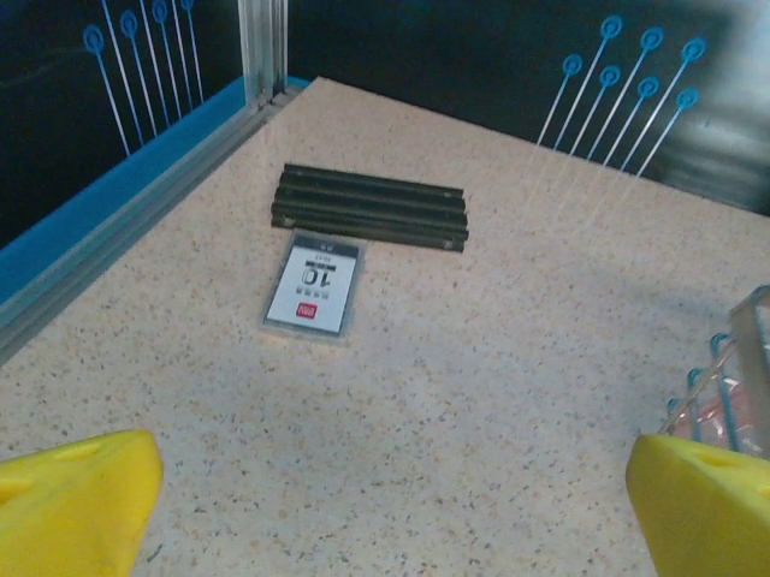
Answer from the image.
<question>How far must I translate sideways so my jaws align with the small white card at pixel x=314, y=287? Round it.</question>
<answer>left 2 inches</answer>
<question>Does the black ridged bar at pixel x=369, y=208 lie closer than 30 inches to the tips of the claw?</question>
<answer>yes</answer>
<question>What distance is the small white card at pixel x=314, y=287 from the camera at? Round it.</question>
<answer>12 inches</answer>
